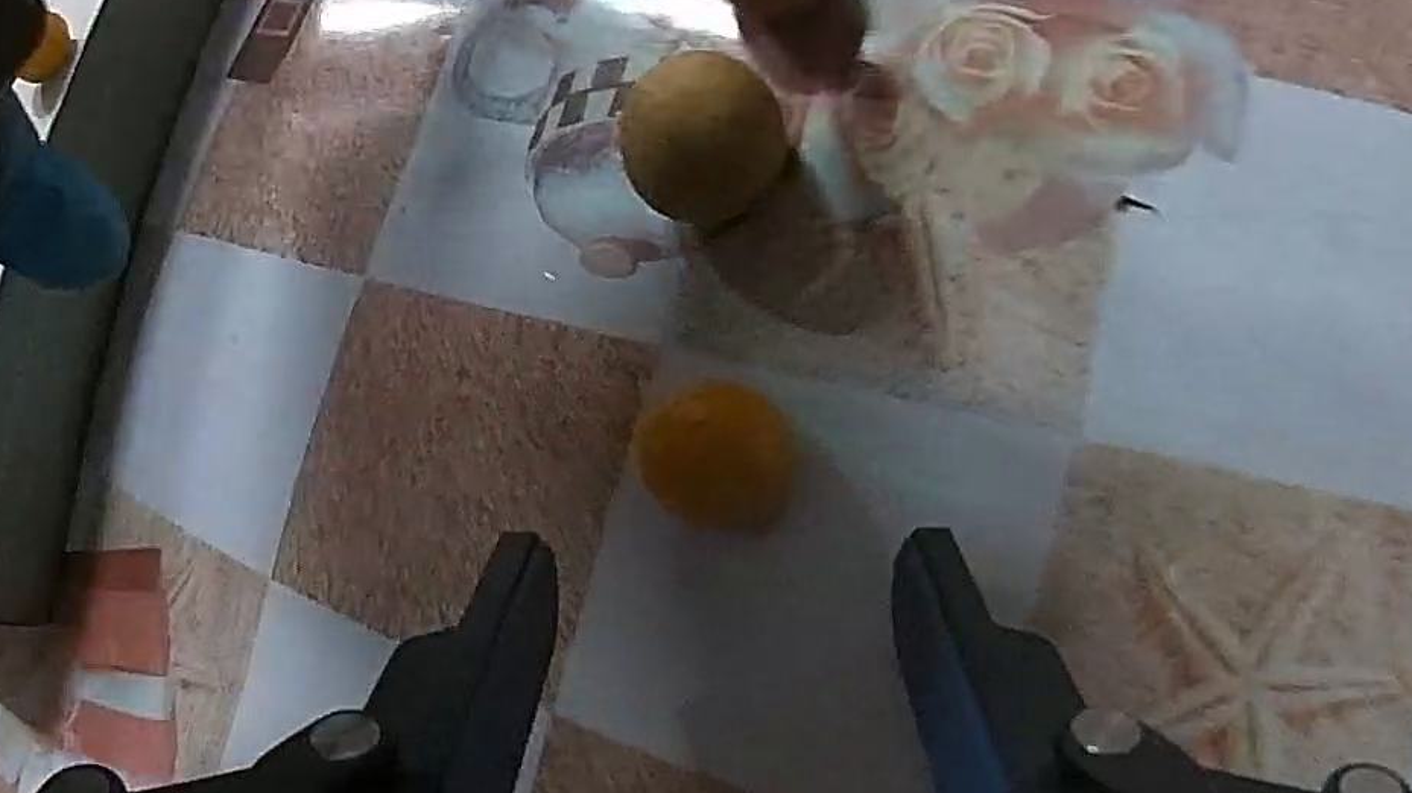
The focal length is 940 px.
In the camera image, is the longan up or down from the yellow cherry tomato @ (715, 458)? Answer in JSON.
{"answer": "up"}
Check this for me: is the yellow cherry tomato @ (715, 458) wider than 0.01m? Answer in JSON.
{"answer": true}
